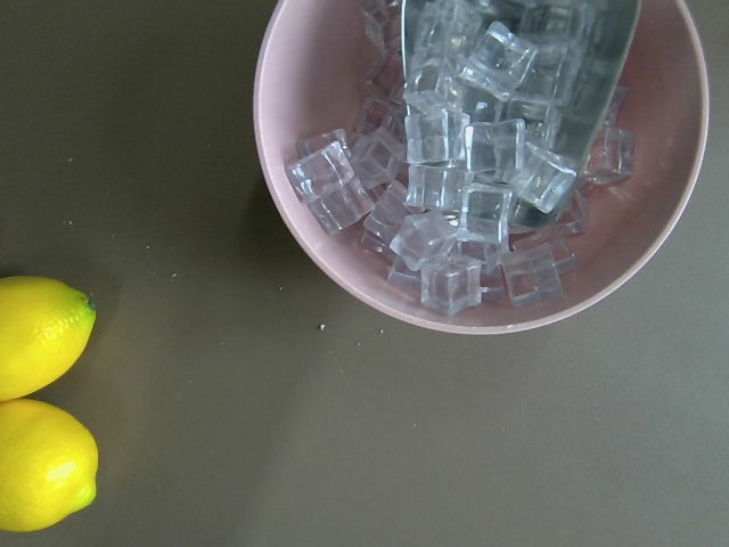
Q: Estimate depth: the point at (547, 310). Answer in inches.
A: 9.4 inches
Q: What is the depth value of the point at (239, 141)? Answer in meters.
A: 0.332 meters
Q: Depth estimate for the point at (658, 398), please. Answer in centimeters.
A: 32.9 centimeters
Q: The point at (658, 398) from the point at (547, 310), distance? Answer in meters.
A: 0.148 meters
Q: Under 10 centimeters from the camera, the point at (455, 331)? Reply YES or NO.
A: NO
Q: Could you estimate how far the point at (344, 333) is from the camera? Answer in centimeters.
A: 33.3 centimeters
